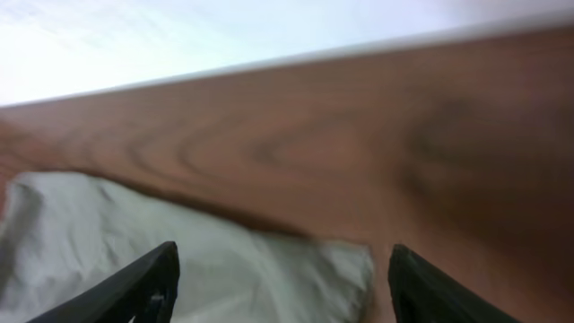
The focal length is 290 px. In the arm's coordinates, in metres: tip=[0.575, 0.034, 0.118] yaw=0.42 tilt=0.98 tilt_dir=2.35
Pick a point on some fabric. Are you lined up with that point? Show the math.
Fabric: pixel (82, 224)
Going straight down, the gripper lands at: (369, 287)
Error right in the image ~ -0.343 m
Error up in the image ~ 0.076 m
Image right, in the arm's axes = (cos(yaw), sin(yaw)) = (cos(0.42), sin(0.42)) = (0.913, 0.408)
Image up, in the arm's axes = (-sin(yaw), cos(yaw)) = (-0.408, 0.913)
Move = error right * image right + error up * image up = -0.343 * (0.913, 0.408) + 0.076 * (-0.408, 0.913) = (-0.344, -0.071) m
Target = tip + move = (0.575, 0.034) + (-0.344, -0.071) = (0.231, -0.037) m
Distance to move = sqrt((-0.344)**2 + (-0.071)**2) = 0.351 m
Lined up (within 0.02 m)? 0.351 >= 0.02, so no
